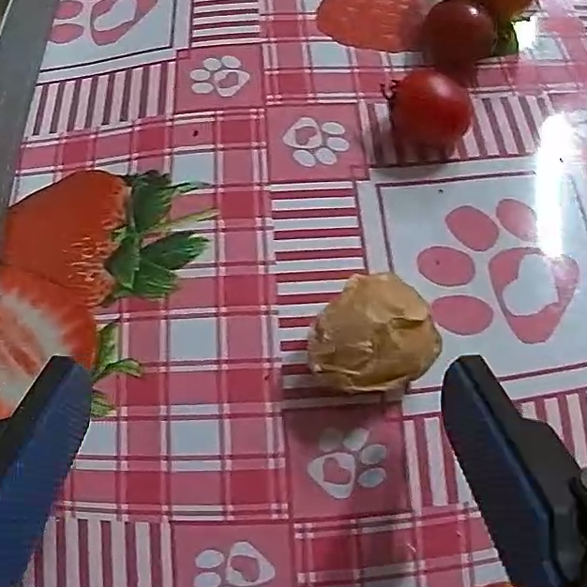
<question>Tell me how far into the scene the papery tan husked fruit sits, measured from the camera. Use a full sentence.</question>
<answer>Relative to the camera, the papery tan husked fruit sits at a depth of 0.123 m.</answer>
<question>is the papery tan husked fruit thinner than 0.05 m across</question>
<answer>Yes.</answer>
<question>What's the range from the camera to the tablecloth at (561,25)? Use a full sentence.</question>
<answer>The range from the camera to the tablecloth is 0.193 m.</answer>
